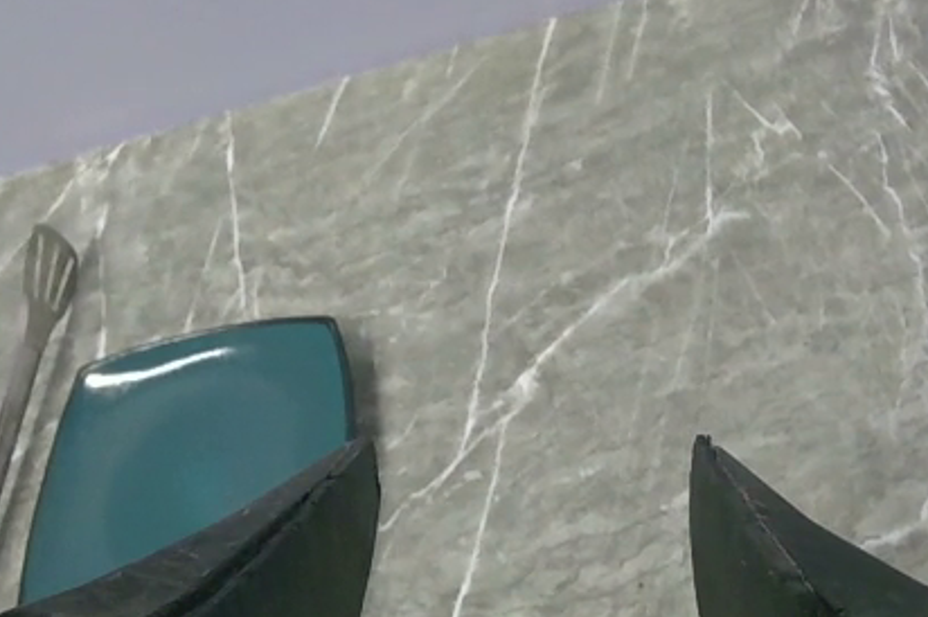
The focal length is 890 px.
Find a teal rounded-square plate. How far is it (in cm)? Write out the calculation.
Pixel: (179, 428)
Endpoints: (39, 494), (346, 360)
Span in the image = √((346 - 39)² + (494 - 360)²) = 335 px
True span ≈ 19.0 cm
Distance = focal length × true span / span in the image = 890 × 19.0 / 335 = 50.5 cm
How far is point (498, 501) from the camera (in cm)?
43.6
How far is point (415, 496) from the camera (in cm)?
44.9
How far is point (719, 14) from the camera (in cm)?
55.5
